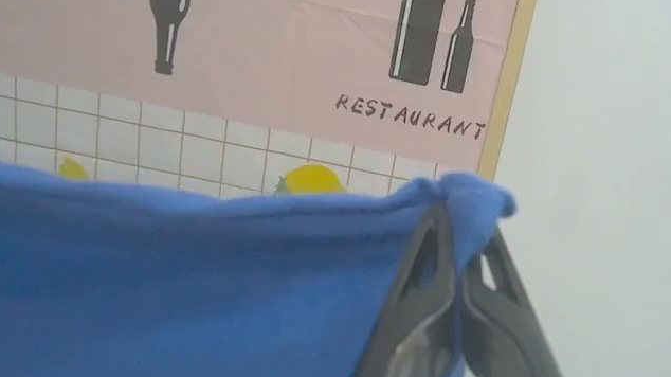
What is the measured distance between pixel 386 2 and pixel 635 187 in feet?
1.49

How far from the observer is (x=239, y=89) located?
58.3 cm

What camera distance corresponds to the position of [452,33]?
52.3 cm

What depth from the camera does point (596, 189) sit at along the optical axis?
700 millimetres

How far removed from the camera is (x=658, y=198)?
0.69m

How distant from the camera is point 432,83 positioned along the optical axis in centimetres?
53.9

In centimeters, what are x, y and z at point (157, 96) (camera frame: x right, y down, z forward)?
(-18.9, -9.9, 60.3)

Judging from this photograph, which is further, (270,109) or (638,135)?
(638,135)

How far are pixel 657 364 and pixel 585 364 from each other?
0.380ft

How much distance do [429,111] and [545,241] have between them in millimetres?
326

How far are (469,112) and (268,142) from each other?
221 mm

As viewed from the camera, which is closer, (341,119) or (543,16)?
(341,119)

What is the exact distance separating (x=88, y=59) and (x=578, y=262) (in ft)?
2.24

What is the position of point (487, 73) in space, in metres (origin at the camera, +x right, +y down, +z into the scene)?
(0.158, -0.121, 0.526)

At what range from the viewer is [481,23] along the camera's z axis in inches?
20.24

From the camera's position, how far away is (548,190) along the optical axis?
71.4cm

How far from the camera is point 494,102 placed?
0.53m

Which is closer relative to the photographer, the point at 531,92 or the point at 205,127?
the point at 205,127

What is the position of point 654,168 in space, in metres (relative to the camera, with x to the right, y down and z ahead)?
(0.455, -0.027, 0.676)

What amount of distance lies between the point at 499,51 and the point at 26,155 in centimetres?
53.5

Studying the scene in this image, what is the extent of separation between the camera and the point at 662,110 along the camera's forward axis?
2.148ft
